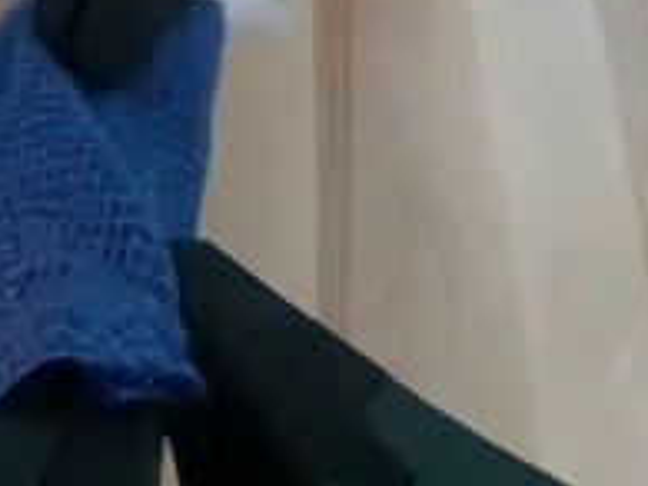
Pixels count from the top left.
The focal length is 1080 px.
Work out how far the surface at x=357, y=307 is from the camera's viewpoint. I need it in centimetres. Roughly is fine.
20 centimetres
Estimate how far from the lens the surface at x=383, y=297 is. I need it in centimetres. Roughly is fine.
21 centimetres
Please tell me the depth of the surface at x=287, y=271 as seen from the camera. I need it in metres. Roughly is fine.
0.20 metres
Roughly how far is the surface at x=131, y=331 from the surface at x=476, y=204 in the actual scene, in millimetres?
161 millimetres
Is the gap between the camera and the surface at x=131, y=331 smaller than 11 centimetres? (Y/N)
Y
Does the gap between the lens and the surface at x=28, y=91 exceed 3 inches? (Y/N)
Y
